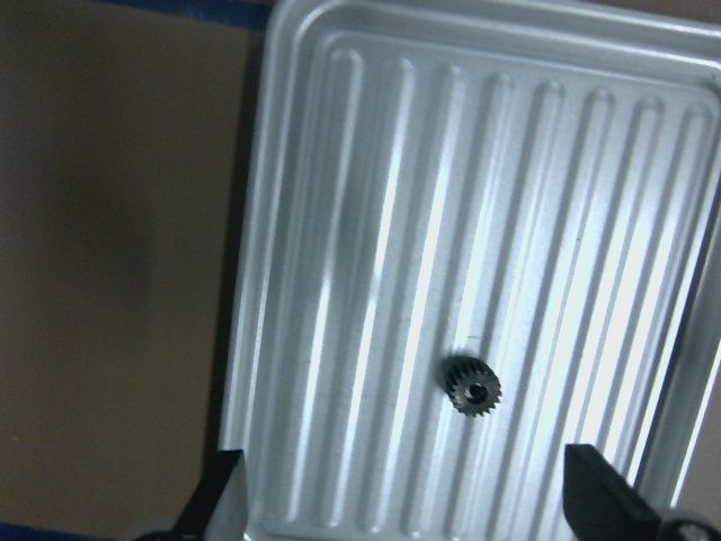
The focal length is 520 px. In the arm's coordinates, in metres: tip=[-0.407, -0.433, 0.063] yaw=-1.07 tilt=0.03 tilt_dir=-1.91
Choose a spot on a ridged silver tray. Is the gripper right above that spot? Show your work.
Ridged silver tray: pixel (487, 175)
Going straight down, the gripper lands at: (386, 381)
Offset right in the image ~ 0.041 m
Offset up in the image ~ 0.088 m
Image right, in the arm's axes = (cos(yaw), sin(yaw)) = (cos(-1.07), sin(-1.07)) = (0.480, -0.877)
Image up, in the arm's axes = (-sin(yaw), cos(yaw)) = (0.877, 0.480)
Move = offset right * image right + offset up * image up = 0.041 * (0.480, -0.877) + 0.088 * (0.877, 0.480) = (0.097, 0.006) m
Target = tip + move = (-0.407, -0.433) + (0.097, 0.006) = (-0.310, -0.427) m
Distance to move = sqrt(0.097**2 + 0.006**2) = 0.097 m
Lined up (within 0.02 m)? 0.097 >= 0.02, so no
